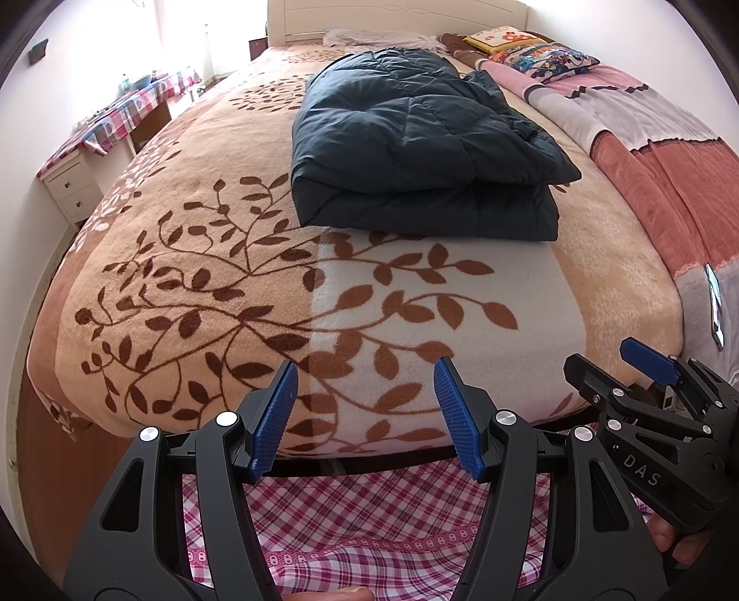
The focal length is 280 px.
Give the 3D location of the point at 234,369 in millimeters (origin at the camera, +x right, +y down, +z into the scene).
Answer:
(-99, 56, 191)

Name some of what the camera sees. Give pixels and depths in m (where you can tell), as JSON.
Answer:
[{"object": "dark navy padded jacket", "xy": [415, 143], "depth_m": 0.187}, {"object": "phone", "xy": [714, 303]}, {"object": "tan leaf-patterned blanket", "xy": [208, 258], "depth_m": 0.239}, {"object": "white nightstand", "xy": [69, 184]}]

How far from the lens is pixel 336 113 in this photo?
20.7 cm

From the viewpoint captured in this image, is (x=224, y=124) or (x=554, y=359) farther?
(x=224, y=124)

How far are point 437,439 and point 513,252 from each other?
0.195 metres

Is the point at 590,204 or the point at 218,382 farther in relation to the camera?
the point at 590,204

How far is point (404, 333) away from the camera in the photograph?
20.7 cm

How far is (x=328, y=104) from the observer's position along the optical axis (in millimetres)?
221

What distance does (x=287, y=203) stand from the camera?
11.29 inches

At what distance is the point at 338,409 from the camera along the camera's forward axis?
195 millimetres

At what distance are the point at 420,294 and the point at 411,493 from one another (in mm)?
189

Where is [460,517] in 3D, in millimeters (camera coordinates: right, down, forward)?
(92, 216, 199)

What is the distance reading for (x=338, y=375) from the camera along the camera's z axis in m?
0.197

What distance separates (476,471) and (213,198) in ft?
1.178

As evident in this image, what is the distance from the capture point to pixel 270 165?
0.328 m

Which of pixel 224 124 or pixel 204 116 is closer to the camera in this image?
pixel 224 124

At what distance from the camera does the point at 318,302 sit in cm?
21.7

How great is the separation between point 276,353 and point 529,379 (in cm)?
20.6
